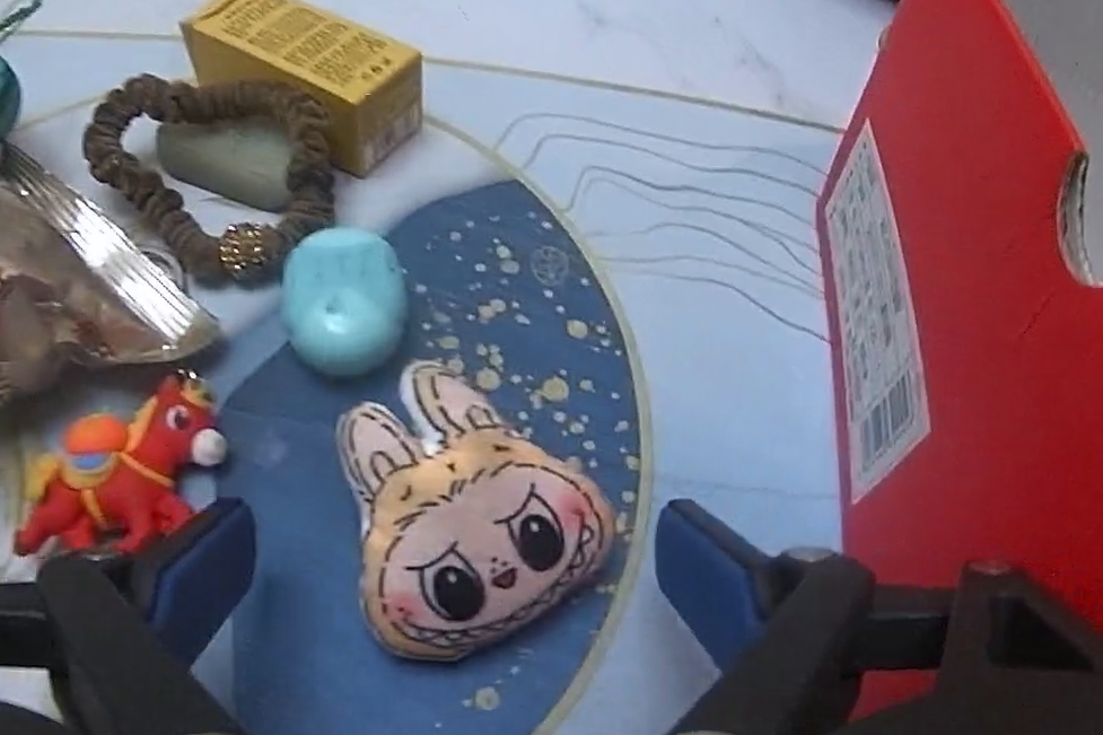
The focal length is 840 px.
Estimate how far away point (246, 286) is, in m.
0.223
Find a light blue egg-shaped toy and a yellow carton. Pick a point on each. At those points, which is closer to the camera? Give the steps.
Light blue egg-shaped toy: at (343, 278), depth ~ 20.0 cm
Yellow carton: at (243, 34), depth ~ 24.1 cm
Compare the depths: 20.0 < 24.1
Closer: light blue egg-shaped toy
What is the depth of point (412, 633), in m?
0.154
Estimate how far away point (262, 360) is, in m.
0.209
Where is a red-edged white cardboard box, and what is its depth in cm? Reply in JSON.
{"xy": [1015, 381], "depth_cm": 12.4}
